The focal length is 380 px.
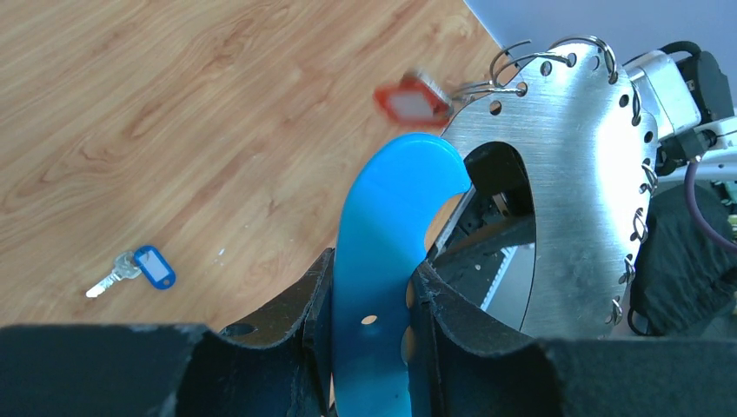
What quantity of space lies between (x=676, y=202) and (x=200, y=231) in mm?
841

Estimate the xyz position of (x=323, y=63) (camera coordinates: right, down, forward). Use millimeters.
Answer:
(-69, -199, 504)

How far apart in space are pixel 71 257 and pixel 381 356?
1.196 ft

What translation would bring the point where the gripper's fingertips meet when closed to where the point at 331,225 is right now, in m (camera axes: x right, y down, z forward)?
(-0.054, -0.001, 0.325)

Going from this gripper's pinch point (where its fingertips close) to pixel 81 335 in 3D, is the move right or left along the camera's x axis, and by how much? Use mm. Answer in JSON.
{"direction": "left", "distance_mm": 25}

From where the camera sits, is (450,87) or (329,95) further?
(450,87)

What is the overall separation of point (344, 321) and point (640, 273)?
0.78m

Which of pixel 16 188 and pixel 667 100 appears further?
pixel 16 188

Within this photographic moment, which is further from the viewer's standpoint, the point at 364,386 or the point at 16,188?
the point at 16,188

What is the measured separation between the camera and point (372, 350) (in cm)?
11.6

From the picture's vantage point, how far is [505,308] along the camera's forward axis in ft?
1.92

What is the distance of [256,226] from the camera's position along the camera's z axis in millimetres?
430

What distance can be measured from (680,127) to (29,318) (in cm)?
50.2

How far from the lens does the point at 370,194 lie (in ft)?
0.34

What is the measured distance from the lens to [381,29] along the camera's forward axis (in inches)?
22.04

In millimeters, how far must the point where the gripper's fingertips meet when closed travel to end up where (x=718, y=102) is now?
259

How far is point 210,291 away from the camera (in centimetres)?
39.7

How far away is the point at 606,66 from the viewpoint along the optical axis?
117 mm

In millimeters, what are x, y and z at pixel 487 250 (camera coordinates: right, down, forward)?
(81, 28, 273)

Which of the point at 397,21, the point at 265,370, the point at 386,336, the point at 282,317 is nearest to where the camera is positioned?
the point at 265,370

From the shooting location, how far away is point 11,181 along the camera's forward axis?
1.094ft

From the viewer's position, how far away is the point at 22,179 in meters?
0.34

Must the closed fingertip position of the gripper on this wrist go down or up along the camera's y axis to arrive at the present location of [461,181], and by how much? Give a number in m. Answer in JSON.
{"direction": "up", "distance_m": 0.026}

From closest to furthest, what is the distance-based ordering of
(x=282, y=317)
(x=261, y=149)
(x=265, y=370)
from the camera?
(x=265, y=370) < (x=282, y=317) < (x=261, y=149)

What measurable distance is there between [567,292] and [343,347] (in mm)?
93

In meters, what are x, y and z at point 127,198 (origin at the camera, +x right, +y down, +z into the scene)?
(-0.249, -0.014, 0.374)

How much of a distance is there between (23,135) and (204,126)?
0.15m
